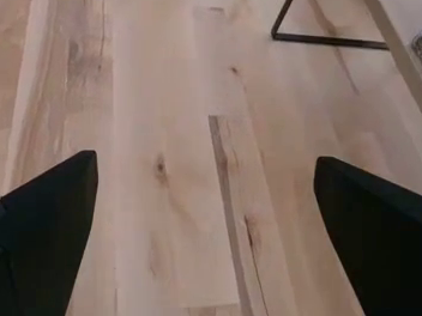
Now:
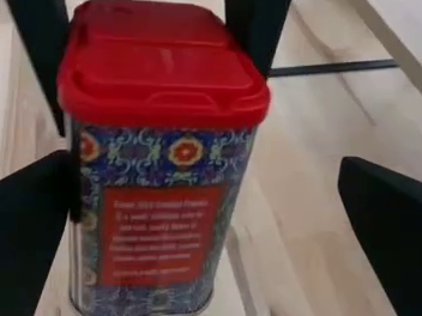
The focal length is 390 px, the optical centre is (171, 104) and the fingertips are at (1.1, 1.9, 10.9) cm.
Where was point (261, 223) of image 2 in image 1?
[248, 154]
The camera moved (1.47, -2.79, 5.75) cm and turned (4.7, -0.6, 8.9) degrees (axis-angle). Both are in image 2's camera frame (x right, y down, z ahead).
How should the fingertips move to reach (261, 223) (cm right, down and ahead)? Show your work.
Match in image 1: (248, 154)
Lens distortion: small
With the camera's turn undone = (248, 154) rotated by (-4.7, 0.6, -8.9) degrees = (263, 174)
Parallax in y = 174 - 223 = -49 px
Pixels from centre = 174 - 104 = 70 px
Depth = (focal length · move down - pixels from centre · move ahead) / parallax = (390 · (-2.79) - 70 · 5.75) / (-49) = (-1088.1 - 402.5) / (-49) = -1490.6 / (-49) = 30.4 cm
Right of the camera = (x - centre x) · depth / focal length = (261 - 171) · 30.4 / 390 = 7.0 cm
Down from the camera = (y - centre y) · depth / focal length = (223 - 104) · 30.4 / 390 = 9.3 cm
Offset = (right, down, depth) - fingertips = (7.0, 9.3, 30.4) - (1.1, 1.9, 10.9) = (5.9, 7.4, 19.5) cm
Between the fingers? no
